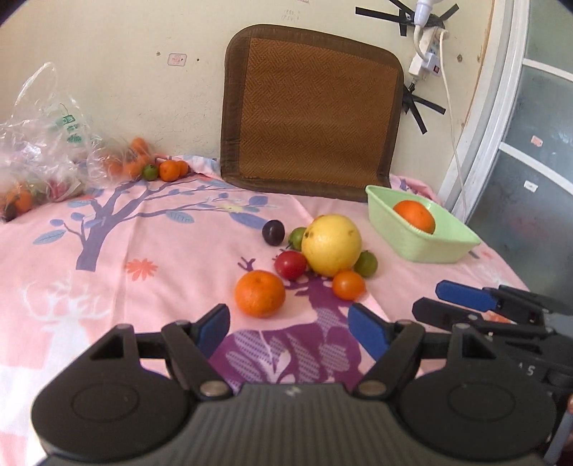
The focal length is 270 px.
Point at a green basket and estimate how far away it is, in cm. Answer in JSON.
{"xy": [452, 240], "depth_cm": 32.4}
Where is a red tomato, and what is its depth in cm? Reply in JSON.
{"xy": [289, 264], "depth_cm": 25.4}
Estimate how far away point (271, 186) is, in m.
0.47
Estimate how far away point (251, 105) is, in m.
0.45
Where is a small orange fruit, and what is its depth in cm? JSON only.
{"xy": [259, 291], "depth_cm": 20.3}
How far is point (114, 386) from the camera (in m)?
0.05
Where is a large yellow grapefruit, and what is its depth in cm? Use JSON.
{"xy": [331, 240], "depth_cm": 25.1}
